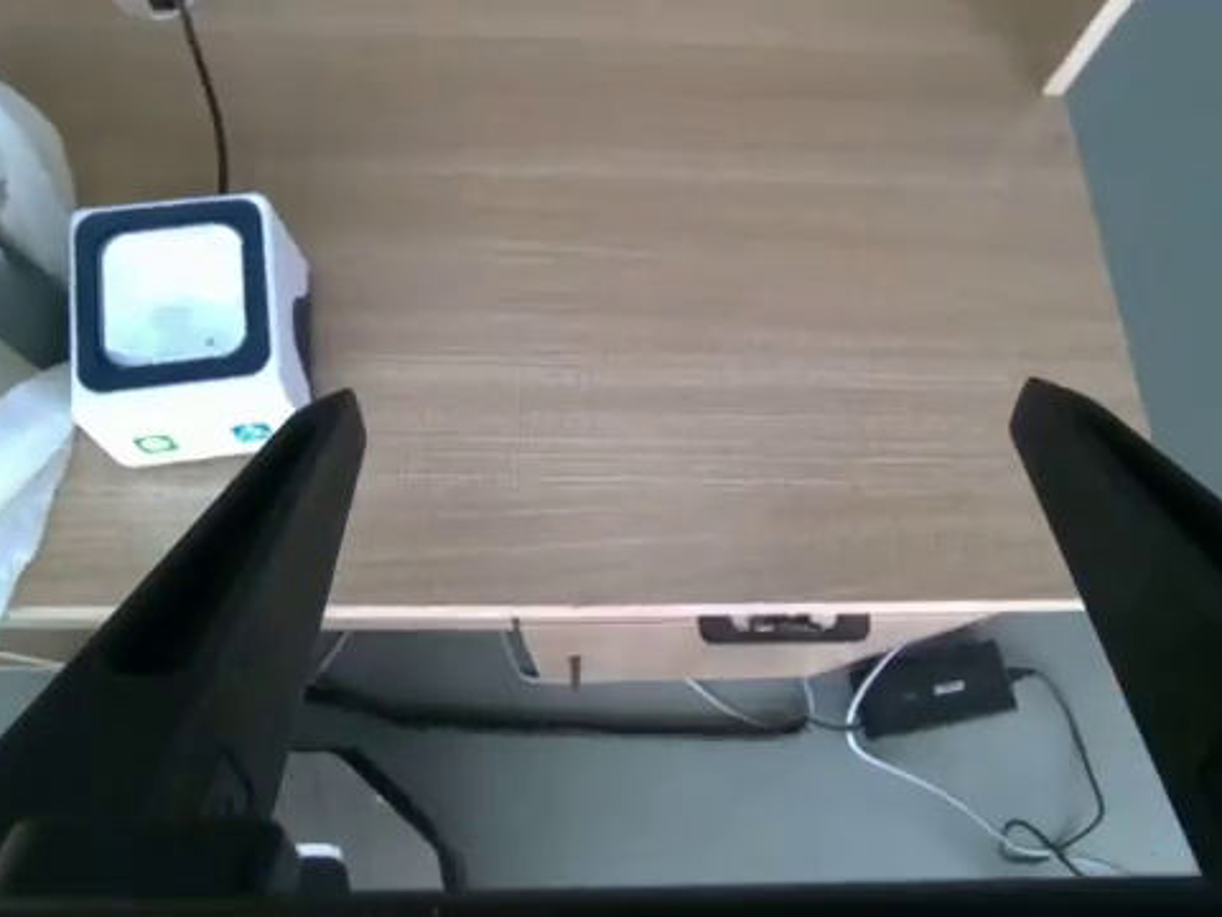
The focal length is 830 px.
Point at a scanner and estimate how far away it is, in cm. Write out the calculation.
Location: (184, 324)
Endpoints: (183, 199), (194, 458)
Span in the image = √((194 - 183)² + (458 - 199)²) = 259 px
Physical span ≈ 12.5 cm
Depth = focal length × physical span / span in the image = 830 × 12.5 / 259 = 40.1 cm
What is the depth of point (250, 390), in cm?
37.7
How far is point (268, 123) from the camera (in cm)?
49.5
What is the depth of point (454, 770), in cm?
103.6
